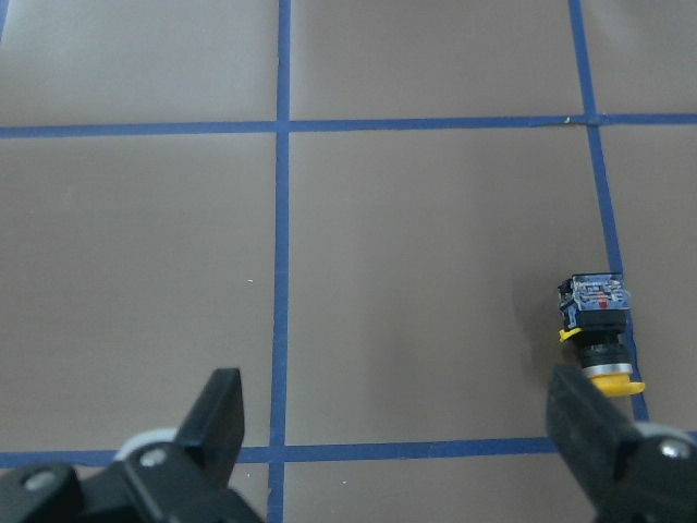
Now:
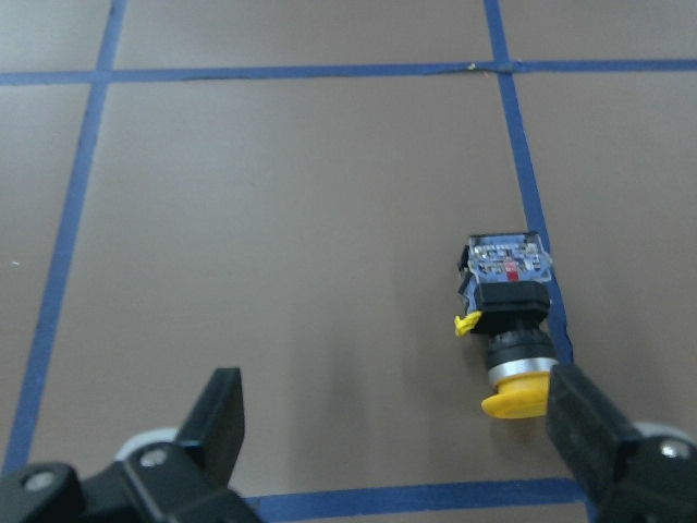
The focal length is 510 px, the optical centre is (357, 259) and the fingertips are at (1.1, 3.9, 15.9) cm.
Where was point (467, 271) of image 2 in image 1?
[570, 299]
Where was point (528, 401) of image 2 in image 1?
[614, 391]
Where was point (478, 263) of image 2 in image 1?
[580, 295]
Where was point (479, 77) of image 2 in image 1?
[571, 129]
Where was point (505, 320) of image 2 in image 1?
[598, 336]
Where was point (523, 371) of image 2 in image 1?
[608, 372]
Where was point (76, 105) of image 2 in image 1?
[268, 150]
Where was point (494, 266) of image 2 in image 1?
[591, 298]
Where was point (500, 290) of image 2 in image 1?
[594, 315]
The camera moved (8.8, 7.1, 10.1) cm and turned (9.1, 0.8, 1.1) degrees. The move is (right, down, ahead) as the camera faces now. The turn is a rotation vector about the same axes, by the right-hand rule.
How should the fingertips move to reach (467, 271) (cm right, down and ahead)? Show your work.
In image 1: (570, 299)
Lens distortion: small
With the camera's turn undone = (570, 299) rotated by (-9.1, -0.8, -1.1) degrees = (568, 378)
Shift in y = 378 − 271 = 107 px
Pixels from centre = 378 − 259 = 119 px
Depth = (focal length × move down − pixels from centre × move ahead) / shift = (510 × 7.1 − 119 × 10.1) / 107 = (3621 − 1201.9) / 107 = 2419.1 / 107 = 22.6 cm
Right of the camera = (x − centre x) × depth / focal length = (467 − 357) × 22.6 / 510 = 4.9 cm
Down from the camera = (y − centre y) × depth / focal length = (271 − 259) × 22.6 / 510 = 0.5 cm
Offset = (right, down, depth) − fingertips = (4.9, 0.5, 22.6) − (1.1, 3.9, 15.9) = (3.8, -3.4, 6.7) cm
If I closed now, would that point be between the fingertips? no
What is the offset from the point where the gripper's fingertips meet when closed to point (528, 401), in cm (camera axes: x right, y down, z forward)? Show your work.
In image 1: (614, 391)
Lens distortion: small
With the camera's turn undone = (614, 391) rotated by (-9.1, -0.8, -1.1) degrees = (622, 475)
Shift in x = 622 − 528 = 94 px
Pixels from centre = 622 − 357 = 265 px
Depth = (focal length × move right − pixels from centre × move ahead) / shift = (510 × 8.8 − 265 × 10.1) / 94 = (4488 − 2676.5) / 94 = 1811.5 / 94 = 19.3 cm
Right of the camera = (x − centre x) × depth / focal length = (528 − 357) × 19.3 / 510 = 6.5 cm
Down from the camera = (y − centre y) × depth / focal length = (401 − 259) × 19.3 / 510 = 5.4 cm
Offset = (right, down, depth) − fingertips = (6.5, 5.4, 19.3) − (1.1, 3.9, 15.9) = (5.4, 1.5, 3.4) cm
If I closed now, would that point be between the fingertips? no
